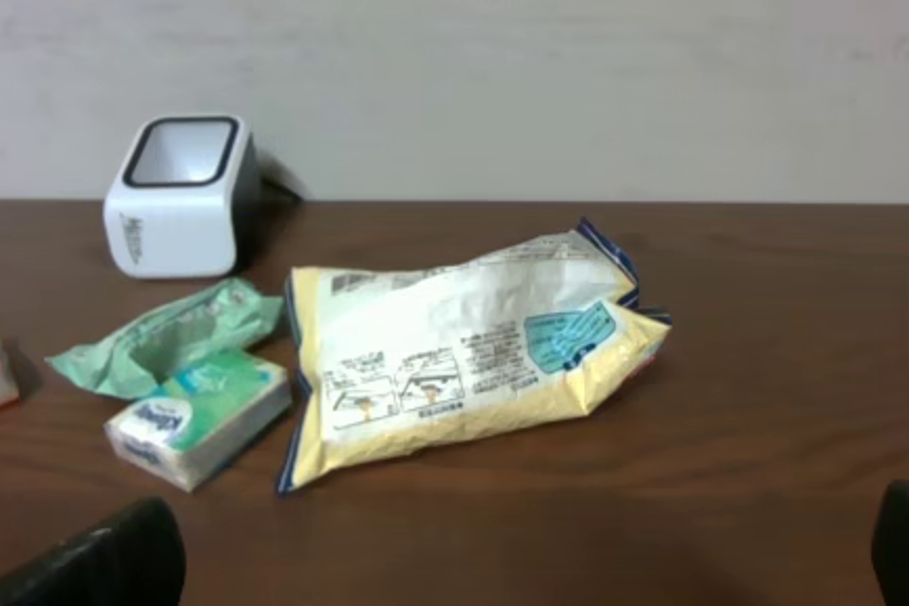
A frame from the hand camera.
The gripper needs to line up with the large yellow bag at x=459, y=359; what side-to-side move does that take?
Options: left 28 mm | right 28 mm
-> left 28 mm
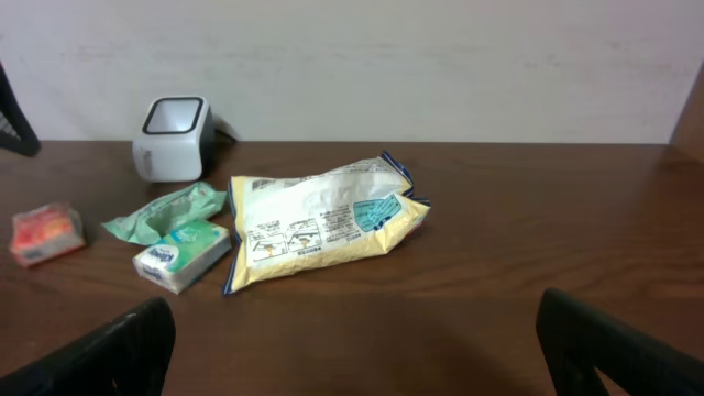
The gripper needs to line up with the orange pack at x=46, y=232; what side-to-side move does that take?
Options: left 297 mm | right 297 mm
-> left 297 mm
